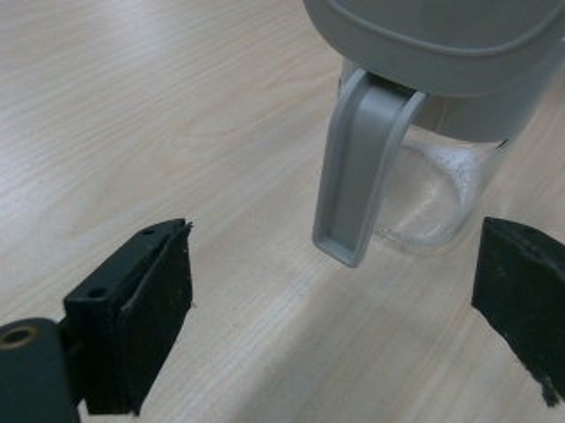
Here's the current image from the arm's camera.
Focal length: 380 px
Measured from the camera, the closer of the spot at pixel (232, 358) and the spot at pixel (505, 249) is the spot at pixel (505, 249).
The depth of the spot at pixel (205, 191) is 8.2 in.
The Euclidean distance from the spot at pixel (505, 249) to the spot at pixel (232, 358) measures 4.4 in.
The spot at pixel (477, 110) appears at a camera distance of 4.7 in.
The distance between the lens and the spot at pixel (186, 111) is 10.0 in.
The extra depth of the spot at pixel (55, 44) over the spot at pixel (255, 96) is 1.7 in.
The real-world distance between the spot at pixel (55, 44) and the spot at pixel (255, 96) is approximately 6.8 in.
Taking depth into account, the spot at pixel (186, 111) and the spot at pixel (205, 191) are 2.9 in apart.
